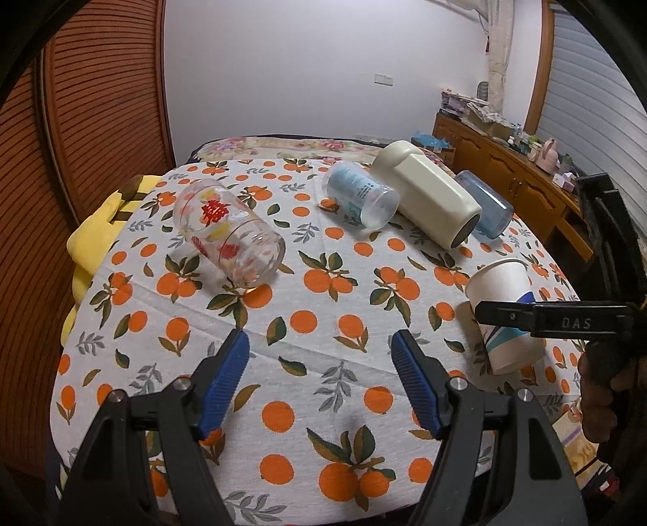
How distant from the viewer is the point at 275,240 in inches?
7.69

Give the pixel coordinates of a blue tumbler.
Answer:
(485, 211)

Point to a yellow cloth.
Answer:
(95, 227)

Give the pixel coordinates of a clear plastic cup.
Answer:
(362, 198)

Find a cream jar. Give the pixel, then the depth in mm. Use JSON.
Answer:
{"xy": [429, 200], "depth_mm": 243}

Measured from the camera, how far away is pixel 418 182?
0.250 m

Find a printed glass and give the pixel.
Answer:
[229, 233]

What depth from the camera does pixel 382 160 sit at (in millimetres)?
272

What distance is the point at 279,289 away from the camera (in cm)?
20.7

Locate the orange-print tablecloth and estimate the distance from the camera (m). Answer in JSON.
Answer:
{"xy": [316, 283], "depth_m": 0.215}

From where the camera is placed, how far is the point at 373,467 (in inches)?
4.53

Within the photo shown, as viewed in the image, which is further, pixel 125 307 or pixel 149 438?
pixel 125 307

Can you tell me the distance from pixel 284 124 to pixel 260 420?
2166mm

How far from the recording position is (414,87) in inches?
65.15

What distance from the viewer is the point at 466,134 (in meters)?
1.525

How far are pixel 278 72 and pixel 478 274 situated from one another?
2.073 metres

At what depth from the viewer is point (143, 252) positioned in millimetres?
218

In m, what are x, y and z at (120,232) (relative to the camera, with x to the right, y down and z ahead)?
(-0.253, -0.046, 0.233)

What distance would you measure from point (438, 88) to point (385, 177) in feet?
7.541

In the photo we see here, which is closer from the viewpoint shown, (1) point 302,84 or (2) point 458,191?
(2) point 458,191

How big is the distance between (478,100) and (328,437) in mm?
2440

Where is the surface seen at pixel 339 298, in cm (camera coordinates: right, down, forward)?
(1.5, 2.5, 20.7)
